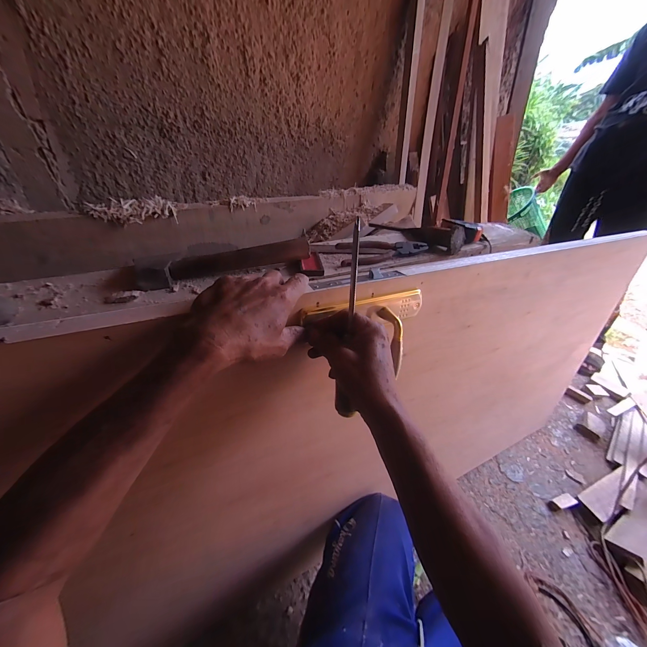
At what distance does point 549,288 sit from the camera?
604 millimetres

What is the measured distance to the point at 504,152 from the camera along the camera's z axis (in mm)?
1275

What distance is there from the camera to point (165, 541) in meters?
0.40

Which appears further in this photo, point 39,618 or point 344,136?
point 344,136

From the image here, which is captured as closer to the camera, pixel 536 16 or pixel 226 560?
pixel 226 560

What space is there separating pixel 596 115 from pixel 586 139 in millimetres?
101

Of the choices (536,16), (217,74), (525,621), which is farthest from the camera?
(536,16)

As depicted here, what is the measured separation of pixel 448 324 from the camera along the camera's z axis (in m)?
0.49

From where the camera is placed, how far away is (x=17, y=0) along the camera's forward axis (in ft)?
1.91

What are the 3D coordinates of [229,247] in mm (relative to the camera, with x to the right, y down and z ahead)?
(-261, -212, 775)

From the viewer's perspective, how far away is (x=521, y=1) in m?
1.11

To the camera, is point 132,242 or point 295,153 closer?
point 132,242

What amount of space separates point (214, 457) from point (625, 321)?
2788 mm

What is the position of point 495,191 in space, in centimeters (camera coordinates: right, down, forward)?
(82.6, -63.7, 133.5)

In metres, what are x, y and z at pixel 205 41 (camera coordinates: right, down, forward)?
(-0.319, -0.765, 0.753)

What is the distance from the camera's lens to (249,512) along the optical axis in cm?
47.3

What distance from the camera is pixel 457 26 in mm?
1020

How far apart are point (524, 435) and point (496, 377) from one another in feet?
1.72

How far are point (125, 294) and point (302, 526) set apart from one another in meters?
0.56

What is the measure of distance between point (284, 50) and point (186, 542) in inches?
48.83

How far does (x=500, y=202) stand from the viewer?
4.454 feet

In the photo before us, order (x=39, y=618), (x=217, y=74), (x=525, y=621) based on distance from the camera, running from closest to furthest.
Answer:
(x=39, y=618) → (x=525, y=621) → (x=217, y=74)

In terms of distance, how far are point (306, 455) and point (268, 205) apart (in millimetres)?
646
